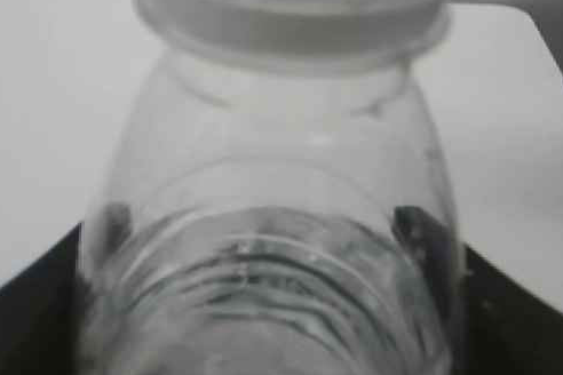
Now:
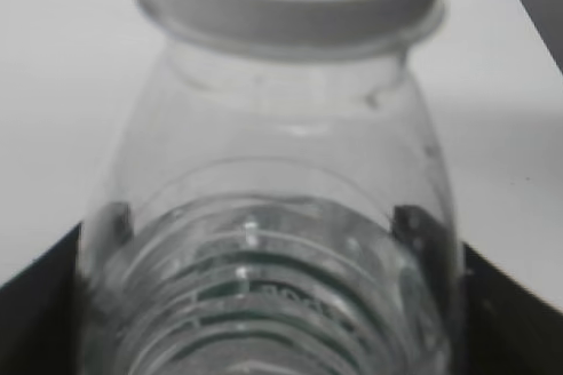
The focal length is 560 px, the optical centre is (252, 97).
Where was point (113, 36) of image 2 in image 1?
[134, 69]
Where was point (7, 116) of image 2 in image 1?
[35, 154]
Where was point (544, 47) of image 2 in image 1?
[557, 73]
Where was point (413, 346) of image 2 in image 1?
on the gripper
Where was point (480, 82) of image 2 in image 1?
[493, 112]
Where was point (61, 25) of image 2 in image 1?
[83, 59]
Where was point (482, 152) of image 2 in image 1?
[495, 186]
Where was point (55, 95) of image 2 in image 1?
[80, 132]
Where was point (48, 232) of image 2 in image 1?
hidden
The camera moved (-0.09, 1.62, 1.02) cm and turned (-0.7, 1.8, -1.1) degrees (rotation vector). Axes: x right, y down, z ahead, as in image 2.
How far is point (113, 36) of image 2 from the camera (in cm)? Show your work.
In image 1: (134, 69)
Lens distortion: small
Without the rotation = (134, 69) rotated by (0.7, -1.8, 1.1) degrees = (116, 59)
Shift in y = 59 - 36 = 23 px
Pixels from centre = 59 - 97 = -38 px
Depth = (focal length * move down - pixels from centre * move ahead) / shift = (560 * 1.62 - (-38) * 1.02) / 23 = (907.2 - (-38.76)) / 23 = 945.96 / 23 = 41.1 cm
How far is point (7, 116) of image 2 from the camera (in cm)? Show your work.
In image 1: (35, 154)
Lens distortion: small
Without the rotation = (35, 154) rotated by (0.7, -1.8, 1.1) degrees = (14, 143)
Shift in y = 143 - 116 = 27 px
Pixels from centre = 143 - 97 = 46 px
Depth = (focal length * move down - pixels from centre * move ahead) / shift = (560 * 1.62 - 46 * 1.02) / 27 = (907.2 - 46.92) / 27 = 860.28 / 27 = 31.9 cm
